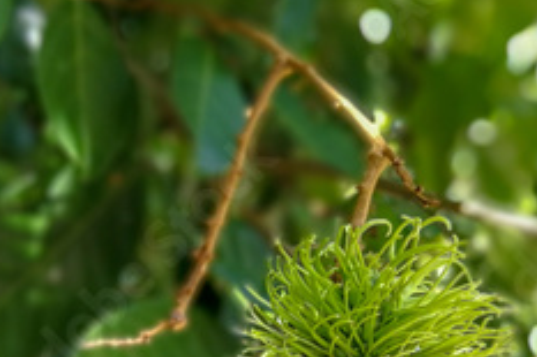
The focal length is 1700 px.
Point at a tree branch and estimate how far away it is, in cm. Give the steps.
Location: (215, 219)
Edge pixels: (148, 342), (289, 63)
Apparent span = sqrt((289 - 148)^2 + (342 - 63)^2) = 313 px
Physical span ≈ 6.5 cm
Distance = focal length * physical span / apparent span = 1700 * 6.5 / 313 = 35.3 cm
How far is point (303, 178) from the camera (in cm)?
53.0
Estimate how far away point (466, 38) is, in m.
0.609
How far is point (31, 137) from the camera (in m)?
0.543
